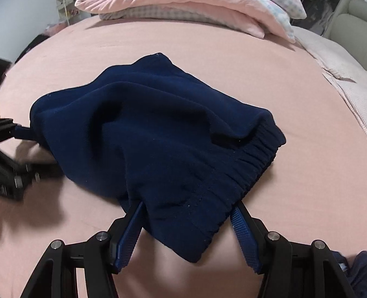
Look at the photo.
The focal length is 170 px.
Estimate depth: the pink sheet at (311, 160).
About 157 mm
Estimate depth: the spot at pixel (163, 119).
About 120 mm
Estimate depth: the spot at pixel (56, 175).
About 141 mm
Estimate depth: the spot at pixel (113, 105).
About 118 mm
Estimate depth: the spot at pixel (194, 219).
About 98 mm
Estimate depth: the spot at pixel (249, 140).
About 116 mm
